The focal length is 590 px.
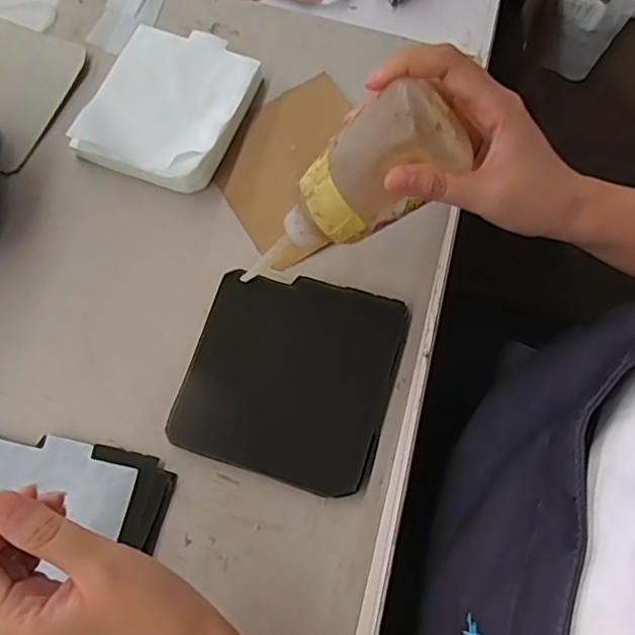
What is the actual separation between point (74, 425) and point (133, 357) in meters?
0.059

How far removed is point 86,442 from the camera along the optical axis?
385mm

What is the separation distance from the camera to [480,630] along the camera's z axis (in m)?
0.279

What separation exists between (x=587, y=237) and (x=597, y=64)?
1.186 ft

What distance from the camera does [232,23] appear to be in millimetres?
499

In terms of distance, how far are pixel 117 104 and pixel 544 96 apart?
1.571 feet

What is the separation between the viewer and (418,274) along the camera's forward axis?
17.04 inches

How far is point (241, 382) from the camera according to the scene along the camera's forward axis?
40.0 centimetres

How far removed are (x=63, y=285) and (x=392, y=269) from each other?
0.789 ft

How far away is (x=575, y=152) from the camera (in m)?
0.740

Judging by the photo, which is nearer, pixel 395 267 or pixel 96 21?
pixel 395 267

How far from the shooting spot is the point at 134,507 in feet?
1.226

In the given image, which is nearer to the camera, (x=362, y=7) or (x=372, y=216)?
(x=372, y=216)

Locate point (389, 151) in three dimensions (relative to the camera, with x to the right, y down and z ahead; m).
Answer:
(0.038, -0.088, 0.310)

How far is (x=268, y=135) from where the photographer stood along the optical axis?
1.532 feet

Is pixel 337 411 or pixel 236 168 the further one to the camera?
pixel 236 168

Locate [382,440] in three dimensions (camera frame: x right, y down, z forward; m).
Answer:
(0.044, 0.083, 0.394)

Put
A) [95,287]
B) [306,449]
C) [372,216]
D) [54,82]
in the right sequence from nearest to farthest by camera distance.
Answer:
[372,216]
[306,449]
[95,287]
[54,82]

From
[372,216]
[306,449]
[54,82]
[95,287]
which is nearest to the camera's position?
[372,216]

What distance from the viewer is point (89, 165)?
454mm

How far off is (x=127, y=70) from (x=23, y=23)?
0.117 metres

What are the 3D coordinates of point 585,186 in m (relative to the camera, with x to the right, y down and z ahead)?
(0.160, -0.078, 0.349)

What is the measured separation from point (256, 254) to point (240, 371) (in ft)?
0.298
